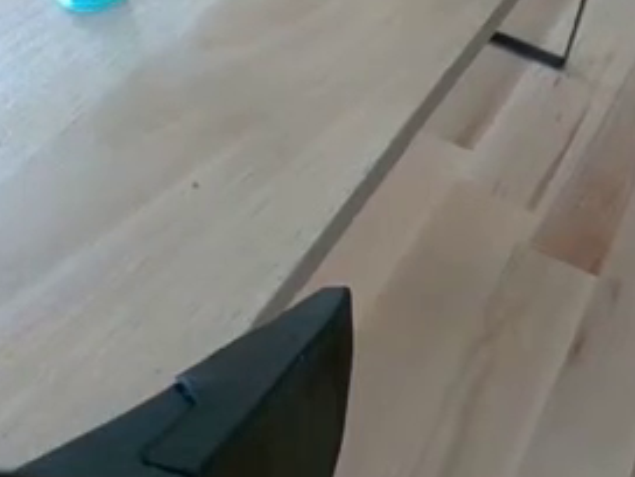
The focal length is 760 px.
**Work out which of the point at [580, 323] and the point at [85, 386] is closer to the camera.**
point at [85, 386]

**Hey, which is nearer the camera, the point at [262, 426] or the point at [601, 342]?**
point at [262, 426]

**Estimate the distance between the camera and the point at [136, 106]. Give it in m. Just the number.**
0.228

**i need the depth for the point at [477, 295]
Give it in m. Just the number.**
0.355

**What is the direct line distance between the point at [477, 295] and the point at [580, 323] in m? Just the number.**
0.050

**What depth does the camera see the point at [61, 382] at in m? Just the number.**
0.176

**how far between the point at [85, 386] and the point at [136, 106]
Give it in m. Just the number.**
0.087

